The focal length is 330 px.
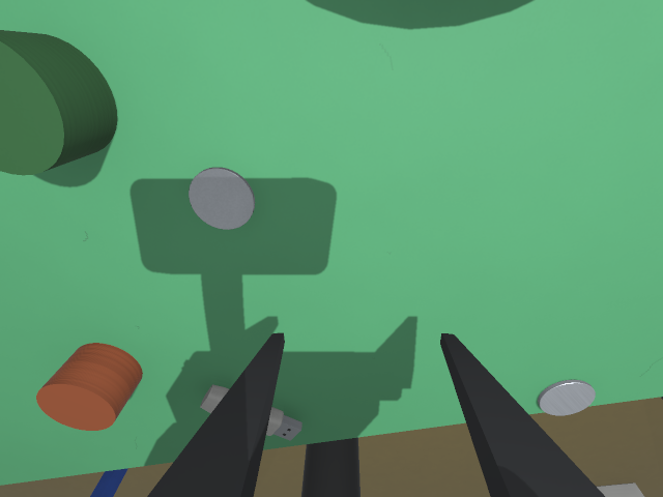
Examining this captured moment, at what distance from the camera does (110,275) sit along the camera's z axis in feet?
0.436

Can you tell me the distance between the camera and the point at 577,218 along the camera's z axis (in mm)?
114

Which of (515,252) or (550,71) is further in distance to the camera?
(515,252)

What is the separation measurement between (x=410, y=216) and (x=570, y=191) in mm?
53

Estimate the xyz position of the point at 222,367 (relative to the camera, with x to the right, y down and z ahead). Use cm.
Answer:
(-5.3, 5.8, 15.8)

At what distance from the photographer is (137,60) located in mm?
94

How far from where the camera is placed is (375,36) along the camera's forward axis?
8.9 cm

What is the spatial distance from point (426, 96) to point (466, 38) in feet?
0.056

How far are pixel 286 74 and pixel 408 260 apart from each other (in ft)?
0.249

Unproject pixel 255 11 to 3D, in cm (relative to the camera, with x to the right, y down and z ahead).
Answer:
(-2.0, -6.4, 8.8)

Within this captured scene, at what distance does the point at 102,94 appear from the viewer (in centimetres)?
9.4

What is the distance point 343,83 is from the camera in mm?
95

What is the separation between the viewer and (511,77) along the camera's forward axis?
9.3cm

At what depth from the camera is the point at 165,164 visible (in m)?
0.109

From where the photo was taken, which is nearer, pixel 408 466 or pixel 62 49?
pixel 62 49

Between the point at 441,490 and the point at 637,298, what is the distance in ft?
8.296

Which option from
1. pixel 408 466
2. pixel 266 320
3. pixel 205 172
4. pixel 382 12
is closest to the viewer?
pixel 382 12
